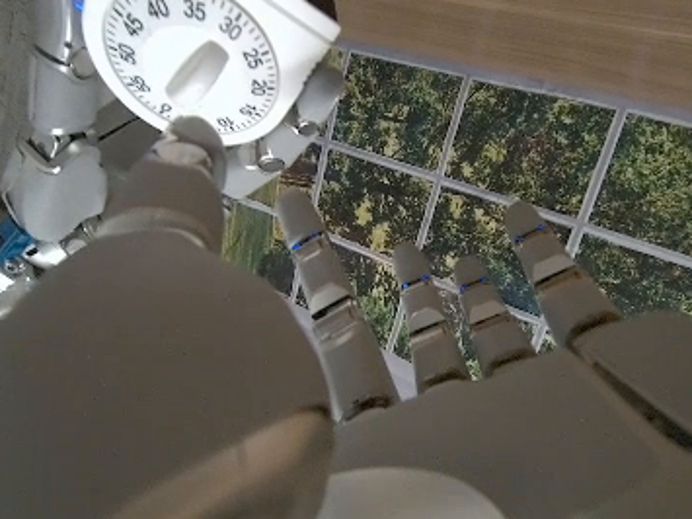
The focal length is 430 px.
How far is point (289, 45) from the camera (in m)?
0.180
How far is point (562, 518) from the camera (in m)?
0.055
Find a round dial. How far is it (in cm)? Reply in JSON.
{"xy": [192, 55], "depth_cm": 17.2}
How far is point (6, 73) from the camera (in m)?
0.750
